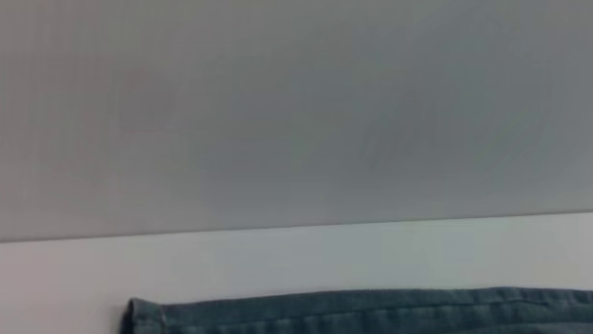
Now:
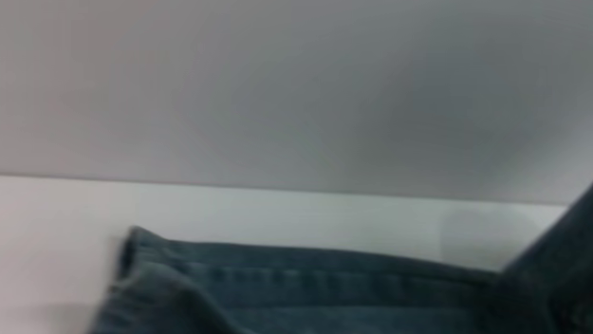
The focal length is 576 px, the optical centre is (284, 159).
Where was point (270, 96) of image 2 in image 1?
[255, 147]
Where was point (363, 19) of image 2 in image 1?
[338, 76]
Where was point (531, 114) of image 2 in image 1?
[514, 139]
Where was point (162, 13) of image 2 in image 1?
[144, 90]
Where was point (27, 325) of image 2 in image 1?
out of view
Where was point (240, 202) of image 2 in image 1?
[233, 241]
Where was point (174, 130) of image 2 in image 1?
[164, 183]
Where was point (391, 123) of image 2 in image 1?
[375, 159]
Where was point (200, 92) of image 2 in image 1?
[187, 150]
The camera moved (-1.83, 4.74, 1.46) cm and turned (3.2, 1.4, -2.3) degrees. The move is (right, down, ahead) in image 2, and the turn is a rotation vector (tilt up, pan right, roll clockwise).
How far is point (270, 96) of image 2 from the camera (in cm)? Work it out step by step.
Same point in image 1: (255, 147)
Lens distortion: small
Corrected for the turn = (255, 147) rotated by (-3.2, -1.4, 2.3) degrees = (241, 178)
Disparity in y = 178 - 96 = 82 px
Pixels from centre = 178 - 159 = 19 px
Depth = (focal length * move down - pixels from centre * move ahead) / disparity = (576 * 4.74 - 19 * 1.46) / 82 = (2730.24 - 27.74) / 82 = 2702.5 / 82 = 33.0 cm
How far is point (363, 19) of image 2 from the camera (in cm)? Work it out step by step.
Same point in image 1: (338, 76)
Lens distortion: small
Corrected for the turn = (338, 76) rotated by (-3.2, -1.4, 2.3) degrees = (326, 111)
Disparity in y = 111 - 19 = 92 px
Pixels from centre = 111 - 159 = -48 px
Depth = (focal length * move down - pixels from centre * move ahead) / disparity = (576 * 4.74 - (-48) * 1.46) / 92 = (2730.24 - (-70.08)) / 92 = 2800.32 / 92 = 30.4 cm
